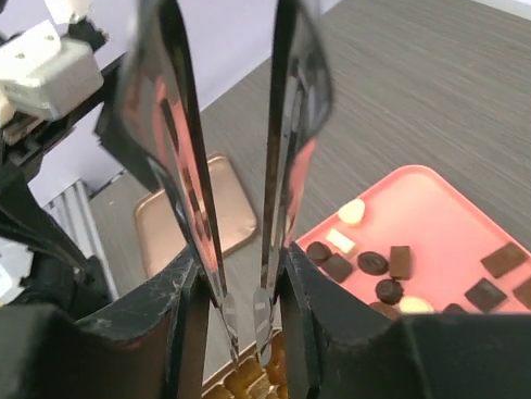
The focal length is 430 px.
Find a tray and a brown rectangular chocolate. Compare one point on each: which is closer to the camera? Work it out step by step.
Tray: pixel (415, 209), depth ≈ 49.9 cm
Brown rectangular chocolate: pixel (508, 257), depth ≈ 41.9 cm
Compare the depths: 41.9 < 49.9
Closer: brown rectangular chocolate
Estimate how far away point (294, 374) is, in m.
0.088
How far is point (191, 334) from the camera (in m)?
0.089
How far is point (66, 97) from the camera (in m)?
0.232
